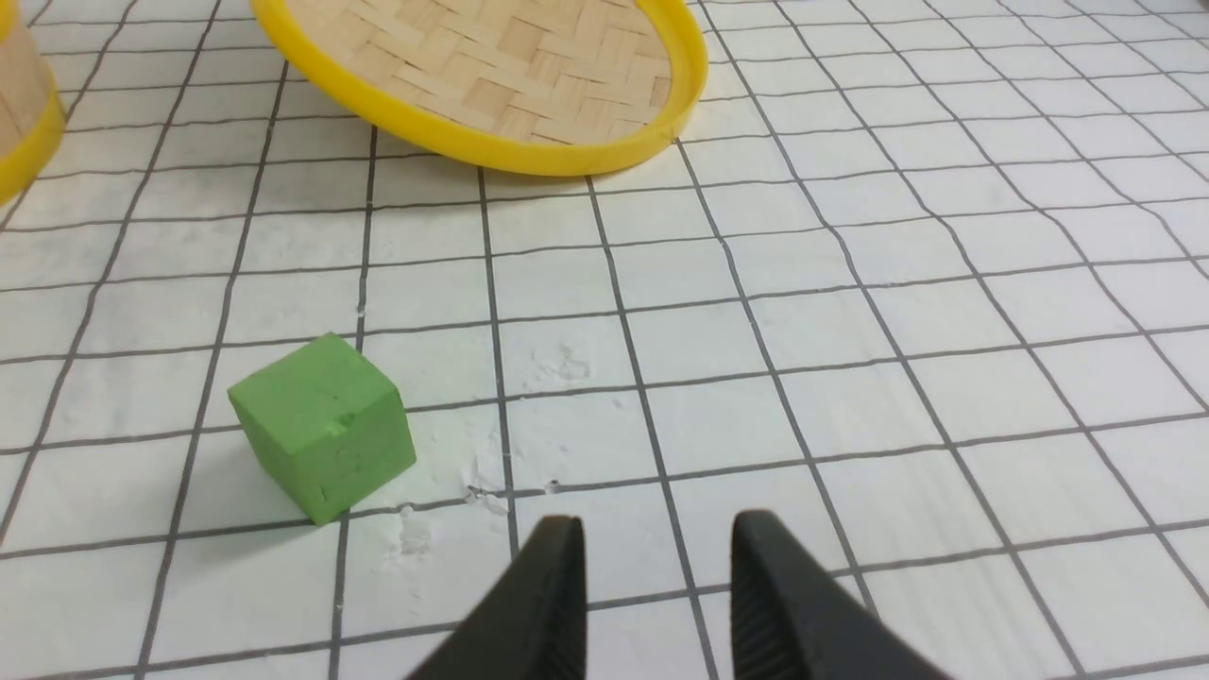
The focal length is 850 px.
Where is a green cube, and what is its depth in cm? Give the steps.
Location: (323, 426)
Endpoints: (281, 358), (374, 492)
Size in pixels = sqrt((374 - 281)**2 + (492 - 358)**2) = 163 px
Actual size ~ 4.7 cm
Depth = focal length * actual size / size in pixels = 850 * 4.7 / 163 = 24.5 cm
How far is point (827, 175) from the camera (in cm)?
39.2
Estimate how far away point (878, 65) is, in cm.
47.2
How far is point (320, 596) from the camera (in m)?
0.232
